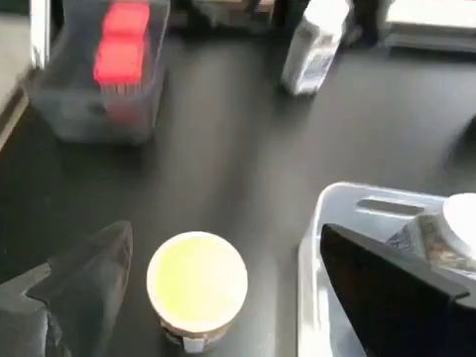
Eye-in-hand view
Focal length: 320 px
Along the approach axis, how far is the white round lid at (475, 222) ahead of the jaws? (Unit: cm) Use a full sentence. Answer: The axial distance from the jaws to the white round lid at (475, 222) is 8.3 cm.
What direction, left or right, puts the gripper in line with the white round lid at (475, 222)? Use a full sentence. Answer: With respect to the fingers, the white round lid at (475, 222) is located on the right.
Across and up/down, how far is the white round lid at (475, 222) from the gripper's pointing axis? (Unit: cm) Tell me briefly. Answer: Move 16.6 cm to the right and 3.9 cm down.
